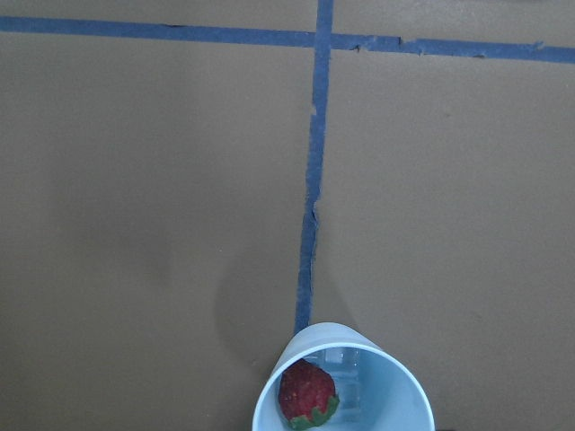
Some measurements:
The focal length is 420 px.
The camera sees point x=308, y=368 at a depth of 0.239 m.
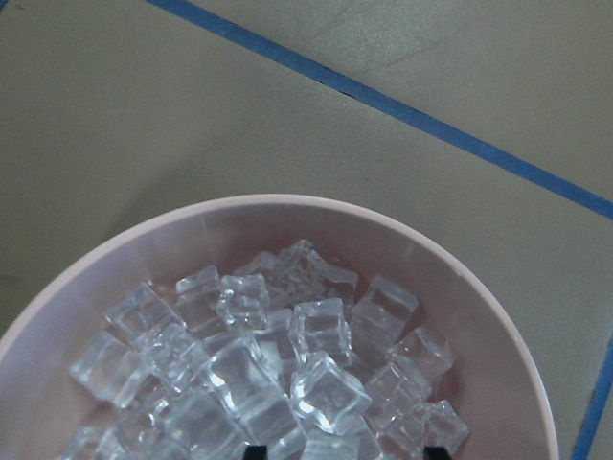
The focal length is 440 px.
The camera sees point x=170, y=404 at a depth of 0.185 m.
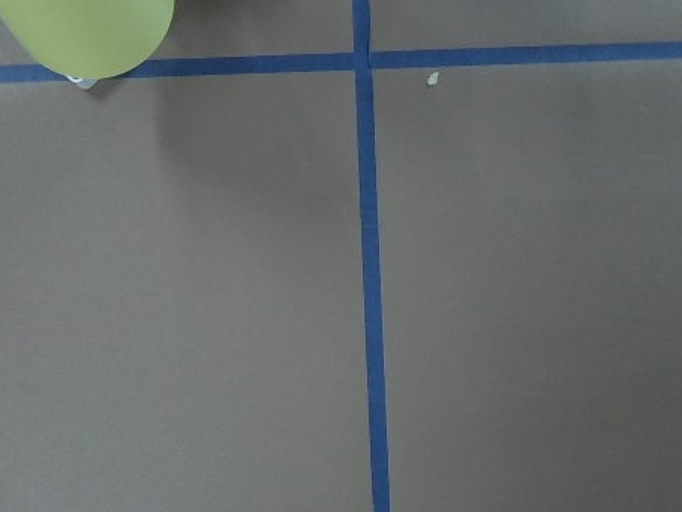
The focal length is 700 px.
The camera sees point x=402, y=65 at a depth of 0.401 m.
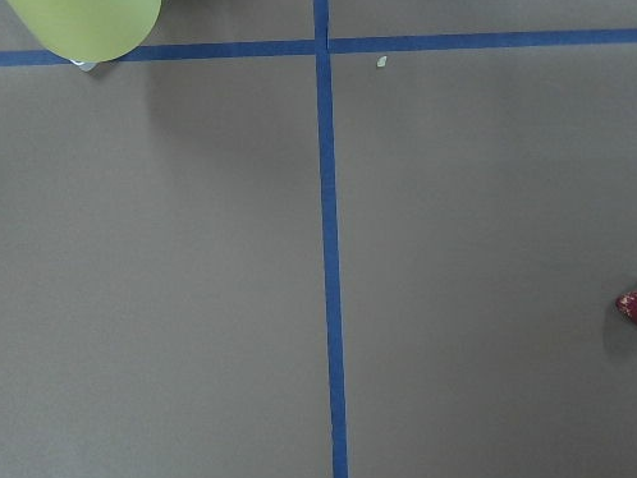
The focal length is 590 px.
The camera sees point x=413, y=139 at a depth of 0.400 m.
